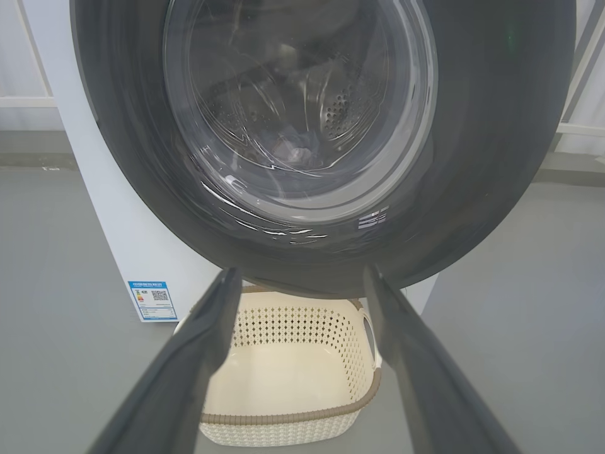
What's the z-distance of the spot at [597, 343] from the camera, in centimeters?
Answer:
roughly 62.0 cm
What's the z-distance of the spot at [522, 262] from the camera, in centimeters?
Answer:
roughly 84.7 cm
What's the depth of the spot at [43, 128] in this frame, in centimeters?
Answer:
roughly 109.7 cm
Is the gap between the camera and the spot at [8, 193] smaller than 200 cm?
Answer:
yes
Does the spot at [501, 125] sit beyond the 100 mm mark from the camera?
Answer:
yes
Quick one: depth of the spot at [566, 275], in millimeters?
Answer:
roughly 802 mm
